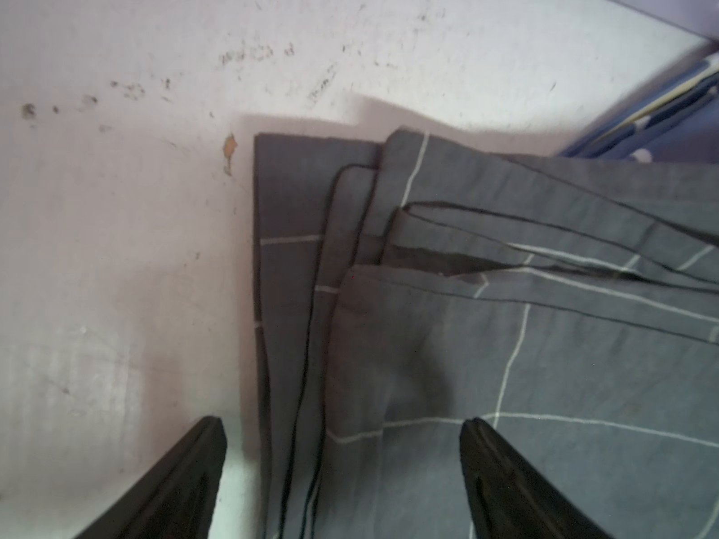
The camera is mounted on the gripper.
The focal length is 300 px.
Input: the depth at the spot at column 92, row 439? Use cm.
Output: 8.5 cm
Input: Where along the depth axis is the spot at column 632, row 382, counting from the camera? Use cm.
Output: 12.3 cm
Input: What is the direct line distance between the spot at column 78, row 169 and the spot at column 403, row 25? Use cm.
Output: 10.5 cm
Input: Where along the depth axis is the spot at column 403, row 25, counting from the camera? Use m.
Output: 0.099 m
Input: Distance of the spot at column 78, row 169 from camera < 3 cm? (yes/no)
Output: No
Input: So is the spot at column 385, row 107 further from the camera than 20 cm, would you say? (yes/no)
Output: No
